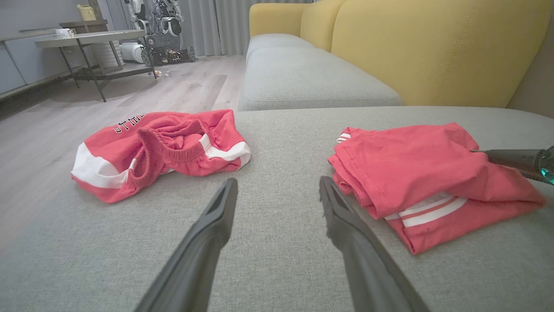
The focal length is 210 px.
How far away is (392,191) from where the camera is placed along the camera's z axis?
0.699 ft

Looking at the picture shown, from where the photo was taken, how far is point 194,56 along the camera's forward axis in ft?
9.884

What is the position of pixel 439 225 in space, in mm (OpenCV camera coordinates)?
(162, 60, 205)

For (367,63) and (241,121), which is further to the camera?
(367,63)

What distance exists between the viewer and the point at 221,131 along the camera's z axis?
325 millimetres

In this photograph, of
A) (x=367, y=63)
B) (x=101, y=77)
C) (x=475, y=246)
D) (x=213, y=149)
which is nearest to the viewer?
(x=475, y=246)

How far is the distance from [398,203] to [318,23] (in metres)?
1.982

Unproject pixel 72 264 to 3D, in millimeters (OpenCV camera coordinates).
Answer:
(-199, 96, 194)

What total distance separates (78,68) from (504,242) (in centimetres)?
303.2

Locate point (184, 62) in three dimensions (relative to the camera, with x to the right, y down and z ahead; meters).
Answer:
(-1.289, -1.436, 2.896)

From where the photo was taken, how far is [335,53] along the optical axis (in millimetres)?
1437

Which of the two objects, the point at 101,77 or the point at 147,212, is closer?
the point at 147,212

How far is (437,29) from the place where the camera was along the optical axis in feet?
1.988

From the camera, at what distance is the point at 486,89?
2.038ft

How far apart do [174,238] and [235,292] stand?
0.278 feet

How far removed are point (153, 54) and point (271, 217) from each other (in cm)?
330.0

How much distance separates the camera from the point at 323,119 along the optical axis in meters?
0.425

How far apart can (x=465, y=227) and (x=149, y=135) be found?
36.7cm

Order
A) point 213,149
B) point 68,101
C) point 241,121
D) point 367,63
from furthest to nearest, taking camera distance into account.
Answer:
point 68,101
point 367,63
point 241,121
point 213,149

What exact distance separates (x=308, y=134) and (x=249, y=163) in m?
0.125

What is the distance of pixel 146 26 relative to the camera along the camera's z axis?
9.284 feet

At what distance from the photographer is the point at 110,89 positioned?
1881 mm

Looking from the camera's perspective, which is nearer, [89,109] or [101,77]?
[89,109]
